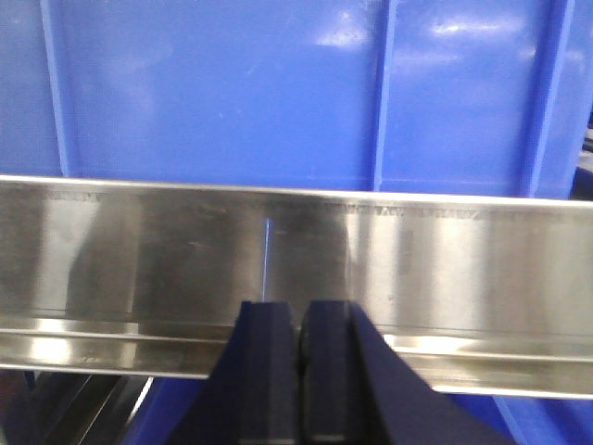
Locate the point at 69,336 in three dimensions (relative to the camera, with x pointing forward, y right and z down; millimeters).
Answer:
(221, -108, 62)

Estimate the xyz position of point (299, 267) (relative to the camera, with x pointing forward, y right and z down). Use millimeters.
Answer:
(208, 2, 27)

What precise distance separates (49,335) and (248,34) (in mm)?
169

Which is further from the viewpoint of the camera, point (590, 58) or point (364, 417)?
point (590, 58)

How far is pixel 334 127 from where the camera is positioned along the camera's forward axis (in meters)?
0.21

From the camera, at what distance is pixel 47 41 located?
0.20 meters

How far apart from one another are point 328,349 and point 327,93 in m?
0.14

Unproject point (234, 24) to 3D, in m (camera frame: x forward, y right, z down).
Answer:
(0.198, -0.026, -0.079)

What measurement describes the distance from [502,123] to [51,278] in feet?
0.72

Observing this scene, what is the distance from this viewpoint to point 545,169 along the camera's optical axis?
0.695ft

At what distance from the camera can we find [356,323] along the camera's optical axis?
100mm

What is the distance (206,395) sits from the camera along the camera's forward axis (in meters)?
0.08

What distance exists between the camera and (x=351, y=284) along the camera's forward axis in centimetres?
20.9

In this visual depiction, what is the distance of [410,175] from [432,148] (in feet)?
0.05

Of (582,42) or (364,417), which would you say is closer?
(364,417)

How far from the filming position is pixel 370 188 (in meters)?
0.22

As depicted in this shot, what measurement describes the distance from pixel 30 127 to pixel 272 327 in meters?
0.18

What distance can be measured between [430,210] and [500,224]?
0.03 metres

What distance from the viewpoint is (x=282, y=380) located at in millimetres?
80

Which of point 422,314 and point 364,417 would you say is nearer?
point 364,417

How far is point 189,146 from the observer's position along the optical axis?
0.708 feet
